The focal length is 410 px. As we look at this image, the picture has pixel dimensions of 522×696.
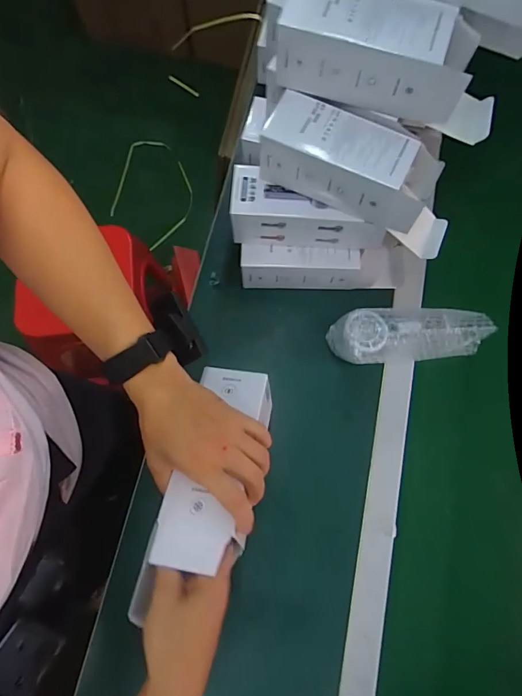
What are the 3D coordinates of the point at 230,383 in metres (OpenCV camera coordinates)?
(-0.032, 0.037, 0.431)

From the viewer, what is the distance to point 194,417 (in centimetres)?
36.0

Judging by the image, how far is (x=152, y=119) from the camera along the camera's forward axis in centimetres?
160.1

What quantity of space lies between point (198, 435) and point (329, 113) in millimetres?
371

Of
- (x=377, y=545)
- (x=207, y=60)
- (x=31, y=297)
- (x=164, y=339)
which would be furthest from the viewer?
(x=207, y=60)

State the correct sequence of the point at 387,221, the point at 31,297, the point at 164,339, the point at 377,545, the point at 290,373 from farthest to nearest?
the point at 31,297, the point at 290,373, the point at 377,545, the point at 387,221, the point at 164,339

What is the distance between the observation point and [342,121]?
0.450 metres

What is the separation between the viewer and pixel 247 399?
424 mm

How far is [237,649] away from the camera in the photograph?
19.43 inches

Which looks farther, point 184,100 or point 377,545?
point 184,100

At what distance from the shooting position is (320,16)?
0.397m

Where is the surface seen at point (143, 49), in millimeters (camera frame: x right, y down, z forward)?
(-486, -1233, 1700)

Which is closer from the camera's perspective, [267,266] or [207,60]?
[267,266]

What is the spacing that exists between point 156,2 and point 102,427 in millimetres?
1734

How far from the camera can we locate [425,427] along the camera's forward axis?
0.627 metres

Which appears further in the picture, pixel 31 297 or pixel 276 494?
pixel 31 297

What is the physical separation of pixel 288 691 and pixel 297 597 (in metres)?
0.094

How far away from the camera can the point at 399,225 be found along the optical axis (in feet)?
1.552

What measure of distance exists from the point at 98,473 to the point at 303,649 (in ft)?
1.126

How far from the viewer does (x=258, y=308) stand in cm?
63.7

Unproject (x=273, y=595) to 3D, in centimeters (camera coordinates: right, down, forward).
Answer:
(1.6, 31.3, 52.0)

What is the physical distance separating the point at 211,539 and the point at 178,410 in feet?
0.367

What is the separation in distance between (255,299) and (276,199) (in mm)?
169
